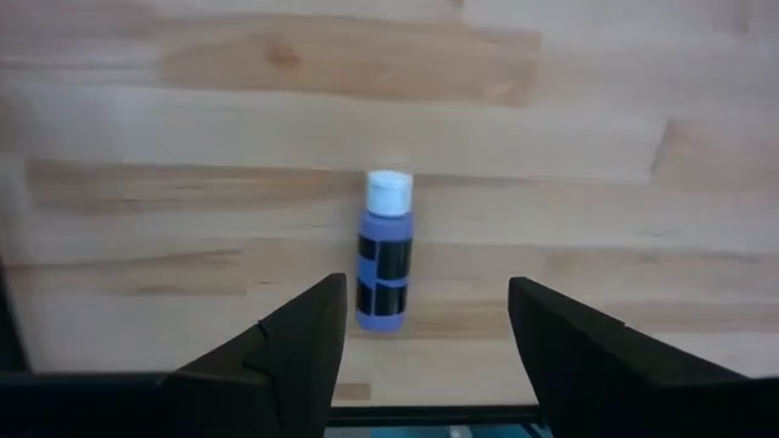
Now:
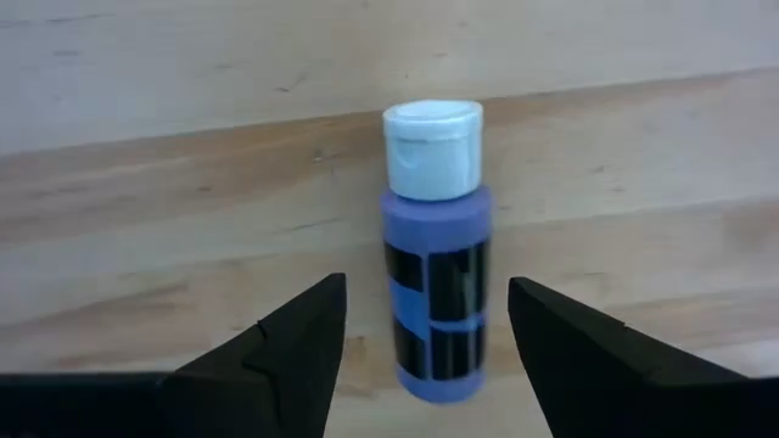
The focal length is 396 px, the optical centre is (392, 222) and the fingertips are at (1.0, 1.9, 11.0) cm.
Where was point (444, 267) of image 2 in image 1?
[387, 249]
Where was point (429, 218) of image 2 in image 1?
[382, 223]
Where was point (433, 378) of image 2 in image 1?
[374, 315]
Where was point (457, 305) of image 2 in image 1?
[391, 271]
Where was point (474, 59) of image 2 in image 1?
[413, 154]
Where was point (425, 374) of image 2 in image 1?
[370, 311]
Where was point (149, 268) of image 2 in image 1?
[223, 236]
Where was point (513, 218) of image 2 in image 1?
[428, 238]
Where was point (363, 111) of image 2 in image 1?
[357, 170]
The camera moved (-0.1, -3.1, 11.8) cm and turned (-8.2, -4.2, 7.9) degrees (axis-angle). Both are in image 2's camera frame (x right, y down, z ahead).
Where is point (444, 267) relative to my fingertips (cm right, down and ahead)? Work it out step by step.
In image 1: (387, 249)
Lens distortion: small
Corrected for the turn = (387, 249) rotated by (8.2, 4.2, -7.9) degrees = (416, 191)
Disparity in y = 191 - 267 = -76 px
Pixels from centre = 191 - 222 = -31 px
Depth = (focal length · move down - pixels from centre · move ahead) / disparity = (396 · (-3.1) - (-31) · 11.8) / (-76) = (-1227.6 - (-365.8)) / (-76) = -861.8 / (-76) = 11.3 cm
Right of the camera = (x - centre x) · depth / focal length = (444 - 392) · 11.3 / 396 = 1.5 cm
Down from the camera = (y - centre y) · depth / focal length = (267 - 222) · 11.3 / 396 = 1.3 cm
Offset = (right, down, depth) - fingertips = (1.5, 1.3, 11.3) - (1.0, 1.9, 11.0) = (0.5, -0.6, 0.3) cm
Between the fingers? maybe
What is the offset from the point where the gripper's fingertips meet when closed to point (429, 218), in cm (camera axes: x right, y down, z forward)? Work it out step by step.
In image 1: (382, 223)
Lens distortion: small
Corrected for the turn = (382, 223) rotated by (8.2, 4.2, -7.9) degrees = (407, 165)
Disparity in y = 165 - 218 = -53 px
Pixels from centre = 165 - 222 = -57 px
Depth = (focal length · move down - pixels from centre · move ahead) / disparity = (396 · (-3.1) - (-57) · 11.8) / (-53) = (-1227.6 - (-672.6)) / (-53) = -555 / (-53) = 10.5 cm
Right of the camera = (x - centre x) · depth / focal length = (429 - 392) · 10.5 / 396 = 1.0 cm
Down from the camera = (y - centre y) · depth / focal length = (218 - 222) · 10.5 / 396 = -0.1 cm
Offset = (right, down, depth) - fingertips = (1.0, -0.1, 10.5) - (1.0, 1.9, 11.0) = (0.0, -2.0, -0.5) cm
Between the fingers? no
